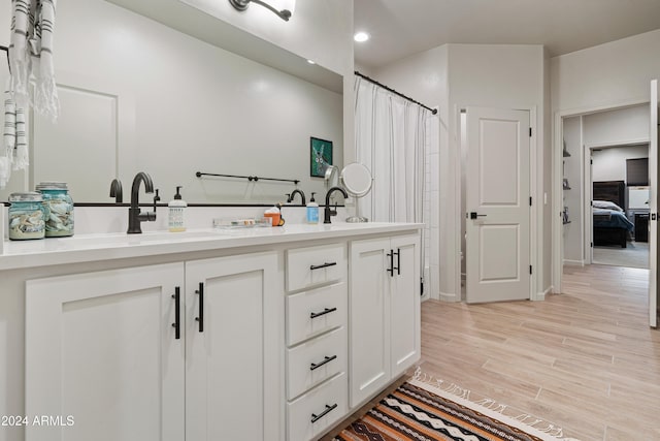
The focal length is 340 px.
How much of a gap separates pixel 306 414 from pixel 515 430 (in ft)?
3.10

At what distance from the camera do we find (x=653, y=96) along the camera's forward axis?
281cm

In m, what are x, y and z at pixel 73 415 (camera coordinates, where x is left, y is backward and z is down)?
(0.57, -0.76, 0.44)

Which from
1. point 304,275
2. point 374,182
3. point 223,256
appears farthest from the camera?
point 374,182

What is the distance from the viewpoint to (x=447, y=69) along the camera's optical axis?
11.7 feet

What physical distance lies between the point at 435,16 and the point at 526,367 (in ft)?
9.50

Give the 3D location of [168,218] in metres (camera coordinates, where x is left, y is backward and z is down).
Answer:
(0.67, -1.41, -0.01)

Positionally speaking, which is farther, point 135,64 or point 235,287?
point 135,64

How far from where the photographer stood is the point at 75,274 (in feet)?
2.49

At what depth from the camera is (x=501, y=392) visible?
179cm

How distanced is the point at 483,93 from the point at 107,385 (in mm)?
3912

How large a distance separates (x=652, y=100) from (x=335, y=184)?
280cm

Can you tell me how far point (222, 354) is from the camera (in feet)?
3.36

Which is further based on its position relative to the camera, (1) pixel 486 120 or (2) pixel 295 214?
(1) pixel 486 120

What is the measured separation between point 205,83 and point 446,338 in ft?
7.62

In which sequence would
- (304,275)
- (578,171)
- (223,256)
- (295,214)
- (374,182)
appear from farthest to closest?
1. (578,171)
2. (374,182)
3. (295,214)
4. (304,275)
5. (223,256)

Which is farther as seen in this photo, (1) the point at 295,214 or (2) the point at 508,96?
(2) the point at 508,96

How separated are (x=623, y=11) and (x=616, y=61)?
66cm

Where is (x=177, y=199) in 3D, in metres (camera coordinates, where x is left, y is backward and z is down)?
(0.64, -1.43, -0.09)

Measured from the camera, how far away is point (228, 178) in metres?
1.65

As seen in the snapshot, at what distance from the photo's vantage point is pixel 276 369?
1.18 m

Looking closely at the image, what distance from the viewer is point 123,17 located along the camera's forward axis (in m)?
1.30

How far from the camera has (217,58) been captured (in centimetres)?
161
